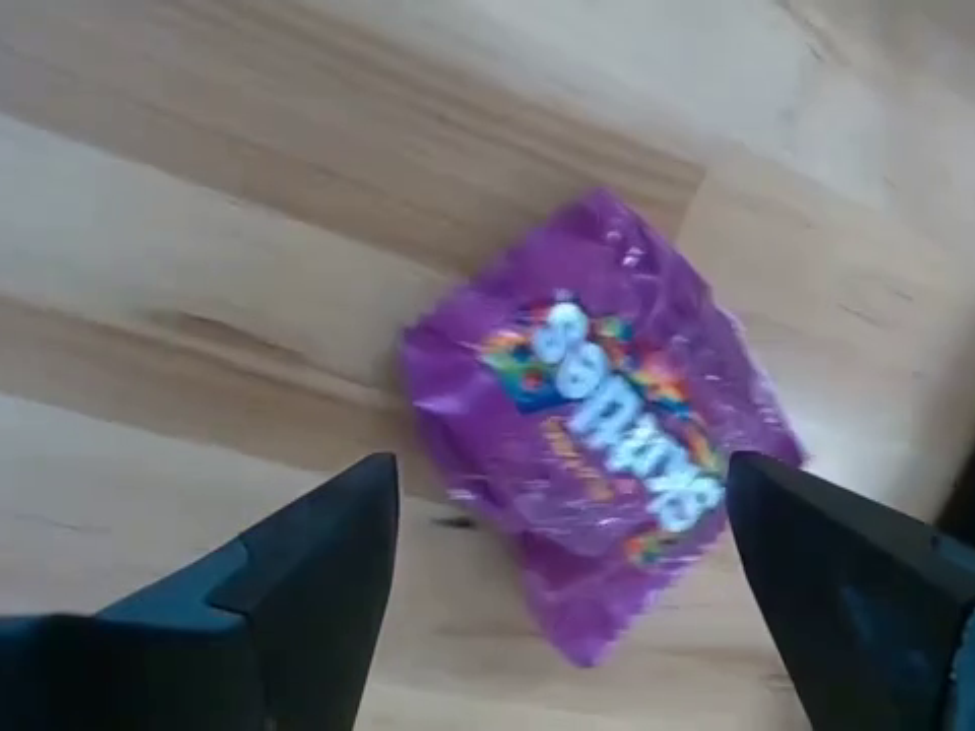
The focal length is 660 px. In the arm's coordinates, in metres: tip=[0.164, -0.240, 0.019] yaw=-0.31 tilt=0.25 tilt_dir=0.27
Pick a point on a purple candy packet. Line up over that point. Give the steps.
Purple candy packet: at (590, 386)
Where the gripper would land: (547, 438)
Gap right in the picture: about 0.008 m
Gap up in the picture: about 0.010 m
Picture right, in the arm's axes = (cos(yaw), sin(yaw)) = (cos(-0.31), sin(-0.31)) = (0.952, -0.305)
Picture up, in the arm's axes = (-sin(yaw), cos(yaw)) = (0.305, 0.952)
Move = gap right * picture right + gap up * picture up = 0.008 * (0.952, -0.305) + 0.010 * (0.305, 0.952) = (0.011, 0.007) m
Target = tip + move = (0.164, -0.240) + (0.011, 0.007) = (0.175, -0.233) m
Length of the move = sqrt(0.011^2 + 0.007^2) = 0.013 m
Lined up to begin with (within 0.02 m)? 0.013 < 0.02, so yes
